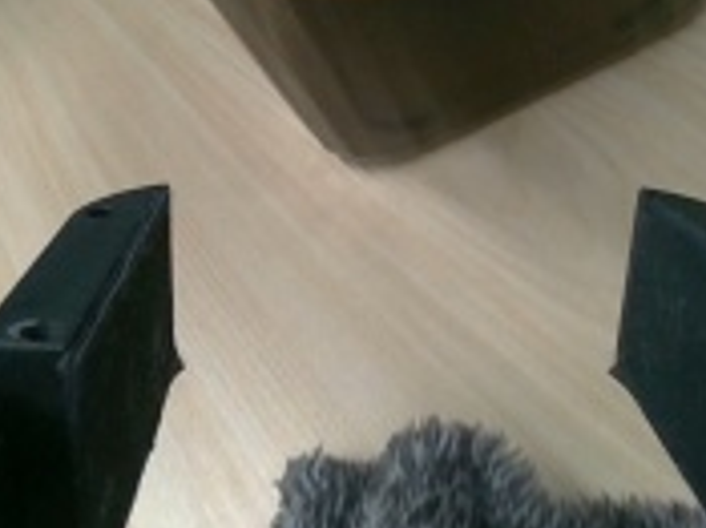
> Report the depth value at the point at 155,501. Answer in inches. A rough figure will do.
9 in
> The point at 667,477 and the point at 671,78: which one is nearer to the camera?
the point at 667,477
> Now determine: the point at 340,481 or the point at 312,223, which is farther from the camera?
the point at 312,223
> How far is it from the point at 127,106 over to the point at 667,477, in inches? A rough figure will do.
9 in
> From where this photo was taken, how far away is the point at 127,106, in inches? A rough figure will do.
12 in
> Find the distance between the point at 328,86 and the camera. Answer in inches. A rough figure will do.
9 in
